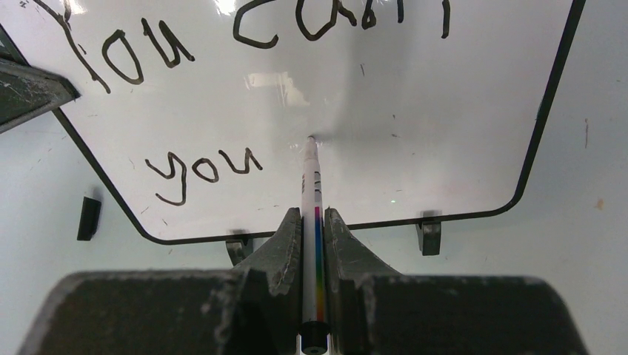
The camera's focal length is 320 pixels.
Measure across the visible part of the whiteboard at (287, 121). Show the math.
True size ≈ 29.3 cm
Edge pixels: (61, 121), (544, 121)
Size in the image = 544 - 61 = 483 px
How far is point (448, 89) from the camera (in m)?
0.176
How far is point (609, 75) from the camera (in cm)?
25.7
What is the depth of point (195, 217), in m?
0.248
